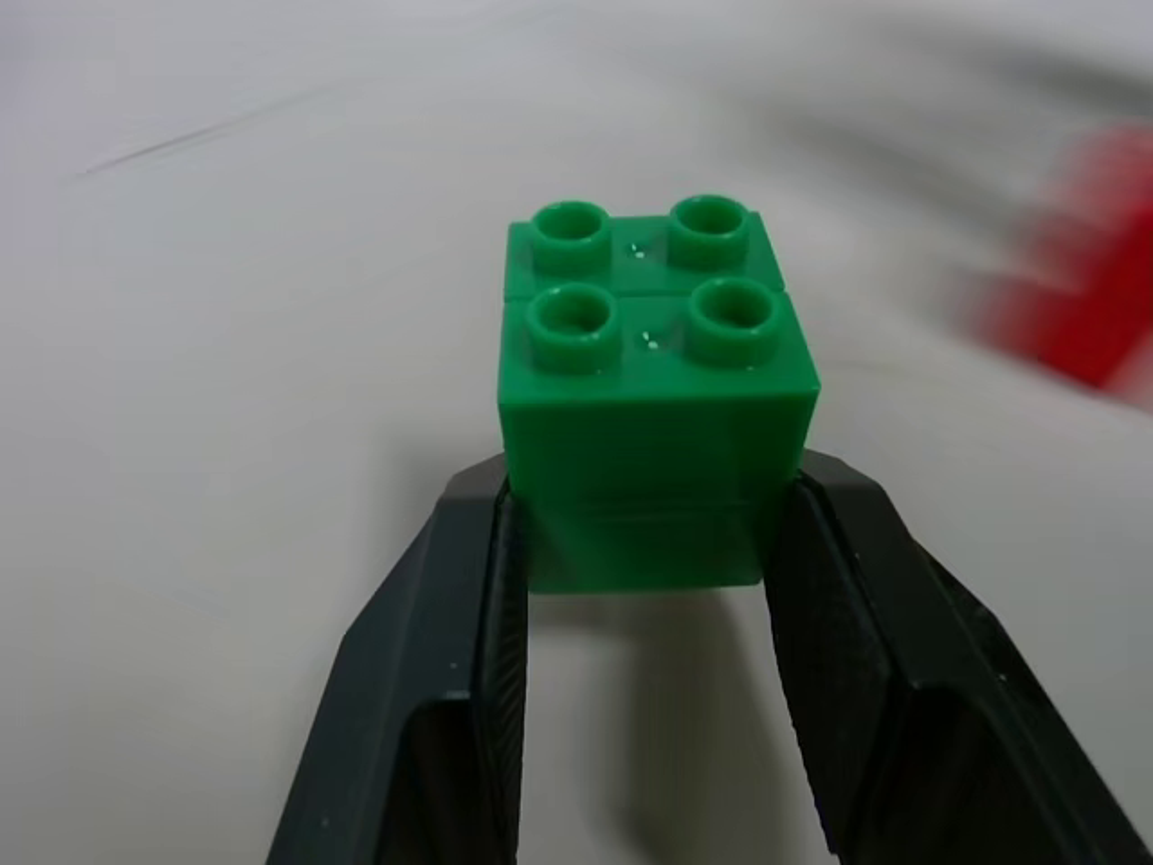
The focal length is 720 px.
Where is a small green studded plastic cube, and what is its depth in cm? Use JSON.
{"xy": [658, 397], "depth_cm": 7.4}
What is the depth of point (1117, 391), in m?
0.14
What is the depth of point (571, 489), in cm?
8.2
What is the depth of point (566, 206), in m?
0.09
